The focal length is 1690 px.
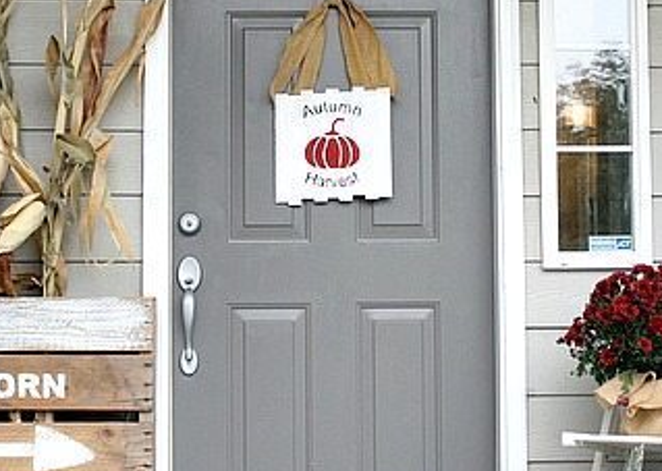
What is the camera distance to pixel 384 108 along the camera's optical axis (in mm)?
4508

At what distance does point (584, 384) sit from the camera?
4380 mm

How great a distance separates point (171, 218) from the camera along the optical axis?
175 inches

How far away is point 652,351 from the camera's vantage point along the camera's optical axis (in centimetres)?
399

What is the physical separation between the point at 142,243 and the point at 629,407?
51.1 inches

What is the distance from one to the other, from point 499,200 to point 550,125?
235 millimetres

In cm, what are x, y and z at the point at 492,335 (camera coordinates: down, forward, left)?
(26, 449, -43)

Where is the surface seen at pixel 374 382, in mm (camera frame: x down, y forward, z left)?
(391, 4483, -116)

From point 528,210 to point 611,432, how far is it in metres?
0.61

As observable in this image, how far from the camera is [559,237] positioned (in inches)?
173

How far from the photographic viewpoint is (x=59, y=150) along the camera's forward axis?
422cm

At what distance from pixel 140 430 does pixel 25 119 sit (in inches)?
35.3

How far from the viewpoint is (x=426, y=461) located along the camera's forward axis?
14.7 ft

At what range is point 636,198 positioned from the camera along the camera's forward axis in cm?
440

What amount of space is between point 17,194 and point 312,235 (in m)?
0.78

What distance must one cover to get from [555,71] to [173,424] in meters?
1.36

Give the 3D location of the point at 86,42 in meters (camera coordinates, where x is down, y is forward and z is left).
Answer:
(-0.49, 4.28, 0.62)

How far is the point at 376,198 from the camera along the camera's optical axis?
449 centimetres
